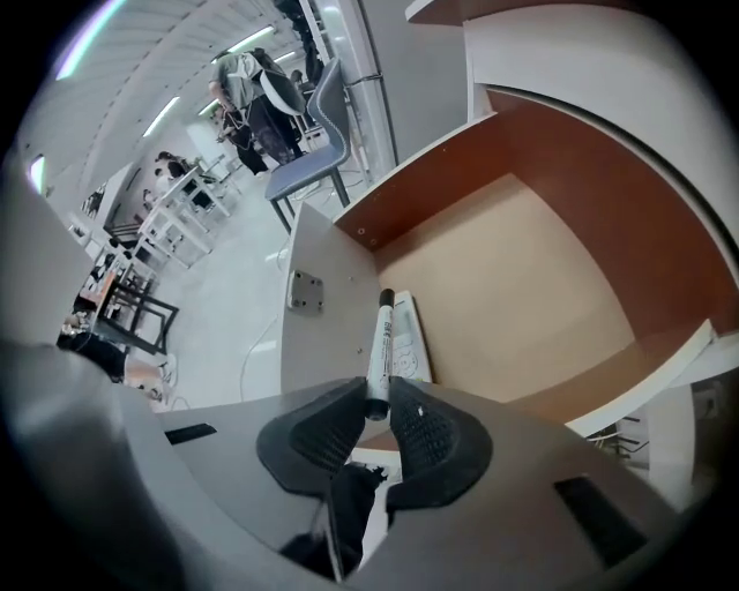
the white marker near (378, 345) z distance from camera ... 12.5 centimeters.
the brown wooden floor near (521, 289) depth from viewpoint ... 15.9 centimeters.
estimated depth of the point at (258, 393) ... 66.9 centimeters.
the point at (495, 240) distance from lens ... 18.9 centimeters.
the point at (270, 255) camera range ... 107.8 centimeters.
